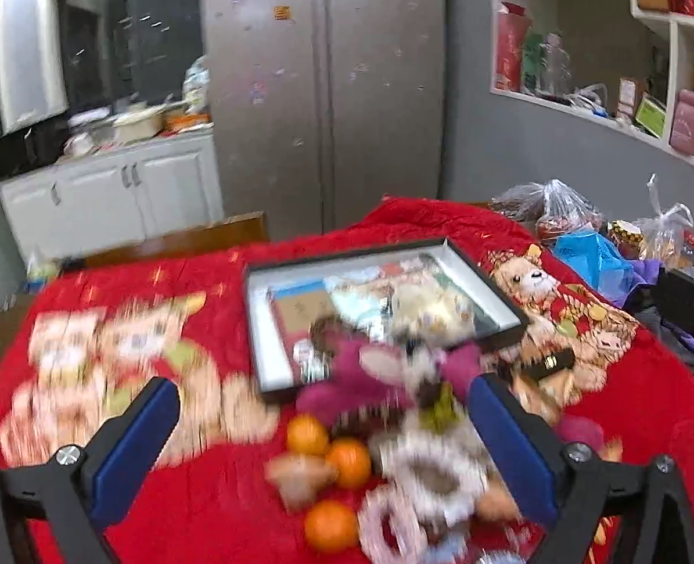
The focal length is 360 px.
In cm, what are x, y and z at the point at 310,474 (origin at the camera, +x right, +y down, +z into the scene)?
(-2.6, 14.7, 24.4)

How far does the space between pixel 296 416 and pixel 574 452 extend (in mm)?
288

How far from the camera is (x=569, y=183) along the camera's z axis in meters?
0.83

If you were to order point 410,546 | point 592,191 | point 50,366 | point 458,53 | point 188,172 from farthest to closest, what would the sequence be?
point 188,172, point 458,53, point 592,191, point 50,366, point 410,546

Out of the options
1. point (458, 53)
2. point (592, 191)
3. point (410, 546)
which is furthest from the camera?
point (458, 53)

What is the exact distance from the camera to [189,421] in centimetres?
30.7

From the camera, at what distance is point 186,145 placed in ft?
4.82

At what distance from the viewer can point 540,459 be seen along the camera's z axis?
0.219ft

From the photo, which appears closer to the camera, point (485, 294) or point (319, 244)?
point (485, 294)

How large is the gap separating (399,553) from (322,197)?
4.254ft

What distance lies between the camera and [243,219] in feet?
2.13

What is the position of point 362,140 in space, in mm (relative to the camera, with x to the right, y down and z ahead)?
(64, -534, 1282)

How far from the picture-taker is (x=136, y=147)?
1.39 m

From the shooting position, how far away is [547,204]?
2.114 ft

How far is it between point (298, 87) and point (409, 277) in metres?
0.94

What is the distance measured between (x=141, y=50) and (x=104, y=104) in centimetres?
39.5

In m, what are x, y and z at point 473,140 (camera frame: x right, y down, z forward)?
(0.487, -0.535, 1.228)

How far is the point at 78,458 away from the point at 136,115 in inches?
72.74

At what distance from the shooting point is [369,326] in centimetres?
42.2

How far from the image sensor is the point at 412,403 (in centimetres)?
27.8

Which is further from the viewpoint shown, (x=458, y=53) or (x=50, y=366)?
(x=458, y=53)

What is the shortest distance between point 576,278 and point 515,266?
0.11m
